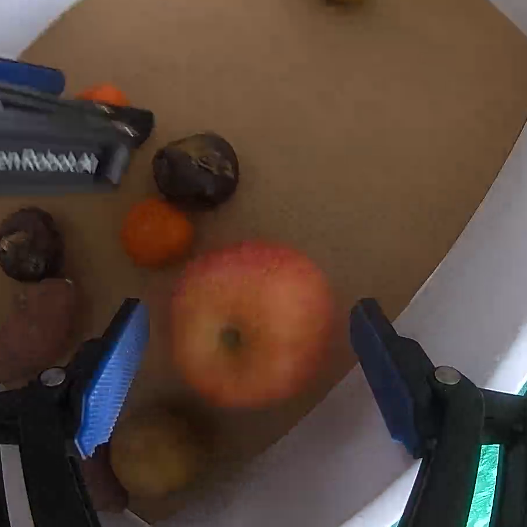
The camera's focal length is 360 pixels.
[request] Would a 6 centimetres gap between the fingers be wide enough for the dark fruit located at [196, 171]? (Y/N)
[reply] Y
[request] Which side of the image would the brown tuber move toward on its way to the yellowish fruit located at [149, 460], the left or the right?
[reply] right
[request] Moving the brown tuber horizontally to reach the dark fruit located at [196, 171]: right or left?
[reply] right
